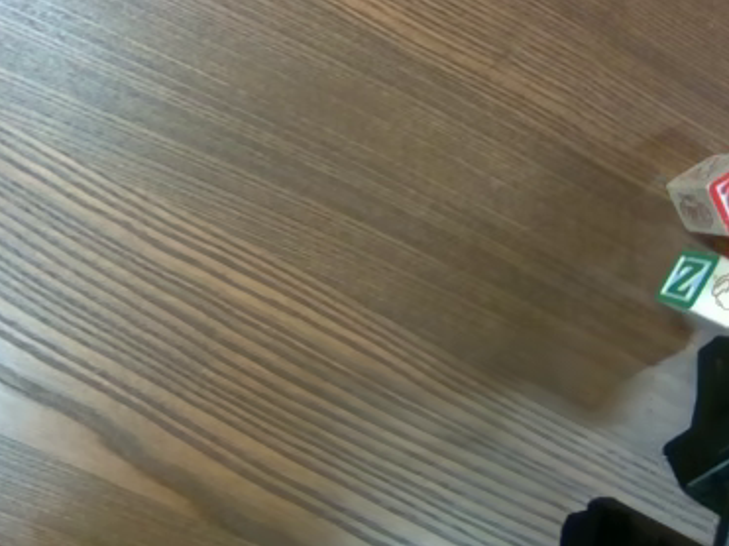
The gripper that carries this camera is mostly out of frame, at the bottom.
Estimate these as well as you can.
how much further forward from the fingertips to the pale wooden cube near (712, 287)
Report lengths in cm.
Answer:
21.2 cm.
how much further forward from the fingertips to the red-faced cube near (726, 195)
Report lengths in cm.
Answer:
22.4 cm.
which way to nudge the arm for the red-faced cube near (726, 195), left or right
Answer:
Right.
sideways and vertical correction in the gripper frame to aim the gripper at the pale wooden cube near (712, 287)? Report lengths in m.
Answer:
Right: 0.214 m, down: 0.055 m.
